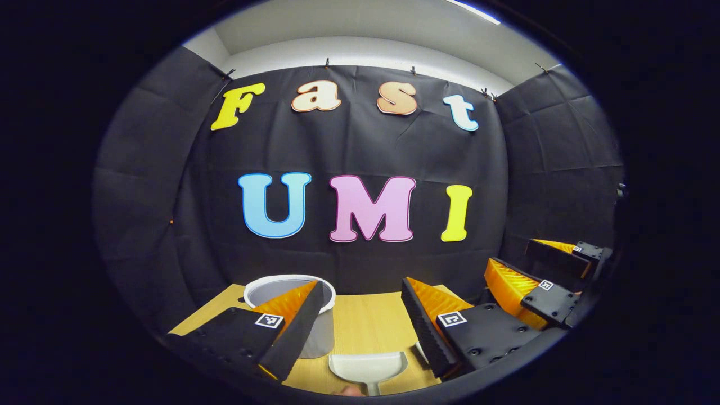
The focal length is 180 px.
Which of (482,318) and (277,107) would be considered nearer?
(482,318)

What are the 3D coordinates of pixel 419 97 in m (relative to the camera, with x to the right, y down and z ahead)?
(0.199, -0.409, 0.470)

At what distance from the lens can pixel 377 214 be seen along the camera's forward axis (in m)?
0.478

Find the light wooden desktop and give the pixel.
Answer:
(365, 326)

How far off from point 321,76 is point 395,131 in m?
0.325

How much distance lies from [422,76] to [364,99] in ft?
0.940

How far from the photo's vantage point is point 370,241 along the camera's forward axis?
1.589 feet

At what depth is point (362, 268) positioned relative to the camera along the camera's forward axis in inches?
19.26

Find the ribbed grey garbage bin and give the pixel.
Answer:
(289, 287)

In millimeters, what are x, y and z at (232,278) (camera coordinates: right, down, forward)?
(-428, 273, 443)

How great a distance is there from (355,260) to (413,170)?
329 millimetres

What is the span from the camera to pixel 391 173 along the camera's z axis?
1.561ft

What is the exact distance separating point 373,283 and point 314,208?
30.9 centimetres

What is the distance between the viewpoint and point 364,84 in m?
0.439

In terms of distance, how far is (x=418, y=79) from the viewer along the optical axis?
1.517ft

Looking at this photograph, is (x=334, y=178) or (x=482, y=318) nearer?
(x=482, y=318)

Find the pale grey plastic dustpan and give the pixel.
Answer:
(368, 365)

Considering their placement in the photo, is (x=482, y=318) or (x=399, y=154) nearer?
(x=482, y=318)

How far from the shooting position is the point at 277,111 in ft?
1.377

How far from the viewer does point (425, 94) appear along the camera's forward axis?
472 millimetres
